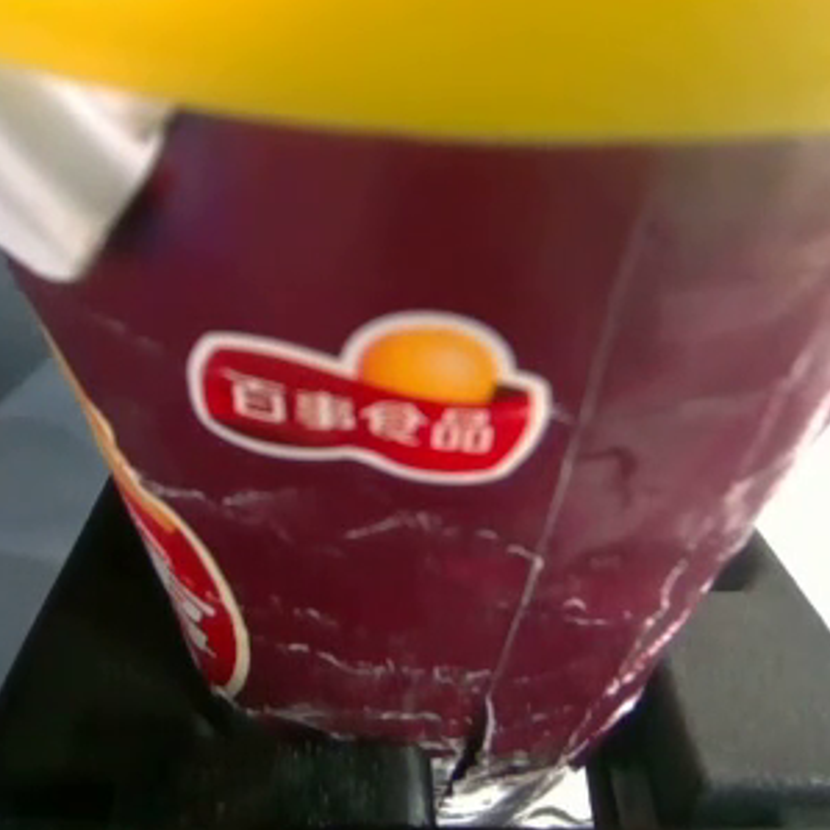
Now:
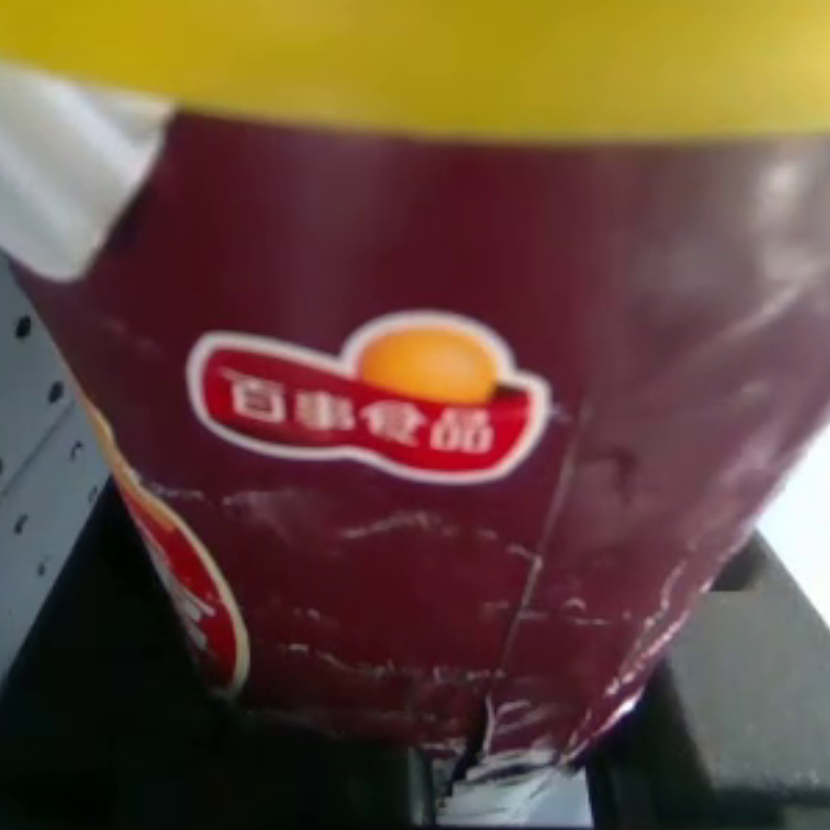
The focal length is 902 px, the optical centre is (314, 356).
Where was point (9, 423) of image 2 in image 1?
out of view
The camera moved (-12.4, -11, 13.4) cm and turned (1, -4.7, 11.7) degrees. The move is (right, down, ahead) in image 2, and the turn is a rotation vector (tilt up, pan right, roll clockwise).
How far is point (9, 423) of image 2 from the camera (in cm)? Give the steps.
Same point in image 1: out of view, so can't triangulate
Depth ≈ 20.7 cm
